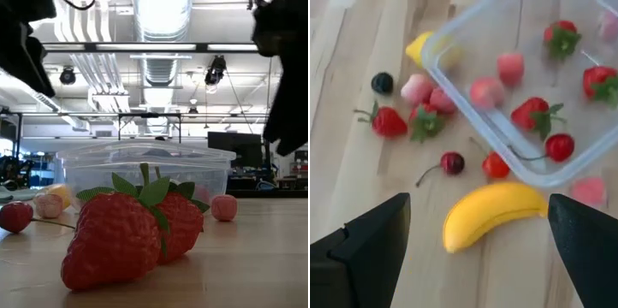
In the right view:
Sideways, where's the yellow banana at <491, 210> compared to the fingertips? Measure in cm.

1.9 to the right

How far away from the viewer does the yellow banana at <491, 210> sit? Measure in cm. Just the number.

22.9

Vertical misalignment, gripper frame, to the yellow banana at <491, 210>: how much and which way? Measure in cm.

6.5 down

